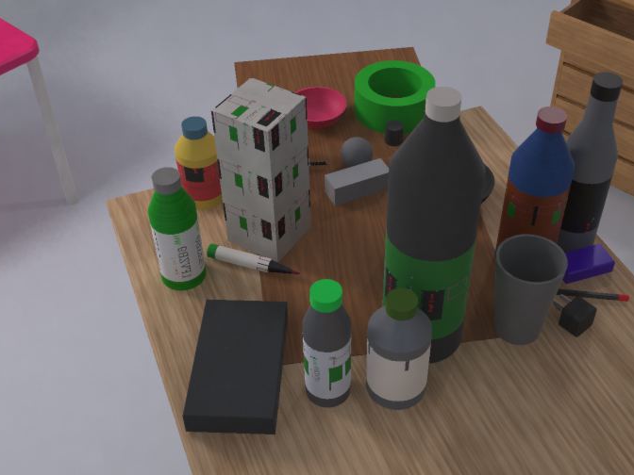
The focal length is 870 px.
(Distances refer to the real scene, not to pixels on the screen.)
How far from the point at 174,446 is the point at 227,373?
89.5 centimetres

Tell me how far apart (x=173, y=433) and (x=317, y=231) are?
824mm

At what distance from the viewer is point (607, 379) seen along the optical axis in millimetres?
904

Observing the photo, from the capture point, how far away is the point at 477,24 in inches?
111.95

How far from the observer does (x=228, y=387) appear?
872 mm

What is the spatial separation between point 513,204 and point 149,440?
1.04m

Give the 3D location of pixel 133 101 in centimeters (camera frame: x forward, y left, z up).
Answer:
(256.6, 53.8, 40.0)

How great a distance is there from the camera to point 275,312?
0.94 m

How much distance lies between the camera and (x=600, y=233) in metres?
2.12

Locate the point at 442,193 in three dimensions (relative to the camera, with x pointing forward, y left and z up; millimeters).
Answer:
(760, -110, 38)

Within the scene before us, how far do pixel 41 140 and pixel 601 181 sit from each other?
1846 millimetres

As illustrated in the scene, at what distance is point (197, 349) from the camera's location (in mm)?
908

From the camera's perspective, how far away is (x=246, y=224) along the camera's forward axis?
1.02m

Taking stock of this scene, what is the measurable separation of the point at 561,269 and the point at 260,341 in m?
0.32

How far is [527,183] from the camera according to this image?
3.021ft

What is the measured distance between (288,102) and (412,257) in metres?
0.24

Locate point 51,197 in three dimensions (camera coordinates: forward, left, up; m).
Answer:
(2.263, 0.685, 0.103)

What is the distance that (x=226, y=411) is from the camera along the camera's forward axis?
85.1cm
